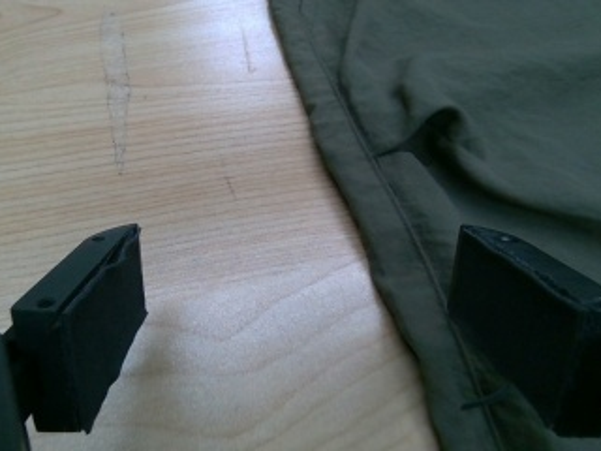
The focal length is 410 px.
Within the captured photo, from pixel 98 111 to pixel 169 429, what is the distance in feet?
0.378

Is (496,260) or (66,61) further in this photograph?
(66,61)

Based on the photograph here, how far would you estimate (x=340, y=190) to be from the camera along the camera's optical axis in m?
0.145

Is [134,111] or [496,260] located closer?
[496,260]

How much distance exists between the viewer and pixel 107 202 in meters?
0.131

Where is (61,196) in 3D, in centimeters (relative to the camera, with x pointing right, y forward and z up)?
(-8.0, 12.9, 1.0)

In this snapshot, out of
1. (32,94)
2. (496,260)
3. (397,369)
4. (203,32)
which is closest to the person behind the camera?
(496,260)

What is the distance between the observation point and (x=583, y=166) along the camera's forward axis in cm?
16.2

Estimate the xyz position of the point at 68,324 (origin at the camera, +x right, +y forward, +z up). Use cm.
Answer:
(-3.6, 6.0, -1.5)

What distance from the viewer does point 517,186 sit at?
0.141 m

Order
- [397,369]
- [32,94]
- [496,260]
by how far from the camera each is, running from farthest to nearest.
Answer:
[32,94], [397,369], [496,260]

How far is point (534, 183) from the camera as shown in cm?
14.6

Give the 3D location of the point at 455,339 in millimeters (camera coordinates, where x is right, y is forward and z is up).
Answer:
(42, 115, -31)

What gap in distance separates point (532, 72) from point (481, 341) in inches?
5.50

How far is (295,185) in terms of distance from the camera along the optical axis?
144mm

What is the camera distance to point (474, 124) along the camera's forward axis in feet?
0.522

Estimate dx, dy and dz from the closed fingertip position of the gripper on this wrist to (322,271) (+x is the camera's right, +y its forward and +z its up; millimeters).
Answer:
(8, 16, -7)

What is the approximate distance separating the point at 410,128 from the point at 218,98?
0.074 m

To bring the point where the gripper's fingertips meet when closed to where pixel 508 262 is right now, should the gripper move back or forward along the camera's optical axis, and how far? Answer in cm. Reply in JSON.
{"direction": "back", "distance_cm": 3.4}

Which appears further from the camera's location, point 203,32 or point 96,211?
point 203,32

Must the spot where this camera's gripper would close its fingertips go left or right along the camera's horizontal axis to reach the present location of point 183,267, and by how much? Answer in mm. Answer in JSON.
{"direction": "left", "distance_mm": 35}

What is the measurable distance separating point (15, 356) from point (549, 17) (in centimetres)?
25.5

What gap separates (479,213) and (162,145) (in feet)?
0.361

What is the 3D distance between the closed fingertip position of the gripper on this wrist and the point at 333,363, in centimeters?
3.3

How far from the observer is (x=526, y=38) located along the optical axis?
0.199 meters

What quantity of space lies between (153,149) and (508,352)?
123 mm

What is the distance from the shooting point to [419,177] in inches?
5.65
